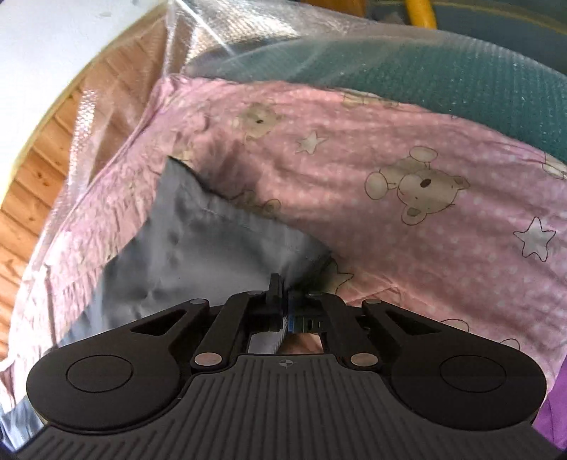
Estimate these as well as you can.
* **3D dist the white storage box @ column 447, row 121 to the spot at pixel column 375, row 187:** Not in the image
* **est. distance the spot at pixel column 197, row 333 to the spot at pixel column 342, row 220:** 4.7 inches
* **farther from viewpoint the spot at pixel column 280, row 204 vs the spot at pixel column 144, row 62:** The spot at pixel column 144, row 62
* **pink sheet pixel:** column 407, row 219
